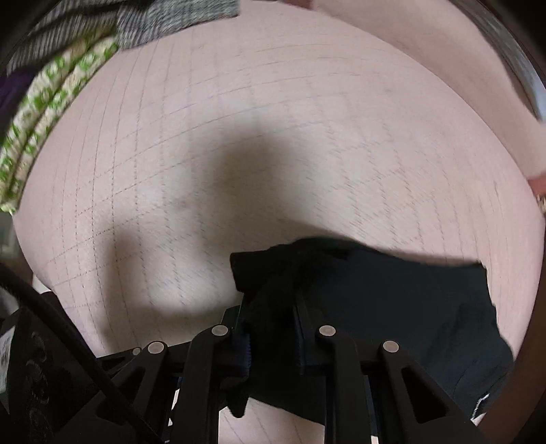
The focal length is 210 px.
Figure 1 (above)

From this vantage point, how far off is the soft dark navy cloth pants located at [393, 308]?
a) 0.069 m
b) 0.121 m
b) 0.121 m
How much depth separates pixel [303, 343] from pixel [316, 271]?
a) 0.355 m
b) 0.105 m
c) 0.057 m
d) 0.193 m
c) 0.057 m
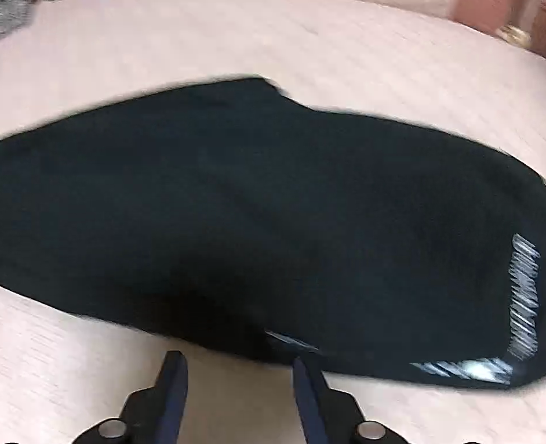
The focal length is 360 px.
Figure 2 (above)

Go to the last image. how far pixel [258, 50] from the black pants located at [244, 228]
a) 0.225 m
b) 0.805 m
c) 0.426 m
a) 0.225 m
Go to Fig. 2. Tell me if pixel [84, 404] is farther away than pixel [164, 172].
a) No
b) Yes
a) No
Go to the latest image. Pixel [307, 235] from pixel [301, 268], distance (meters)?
0.021 m
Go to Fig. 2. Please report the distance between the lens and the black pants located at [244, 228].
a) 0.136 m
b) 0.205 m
b) 0.205 m
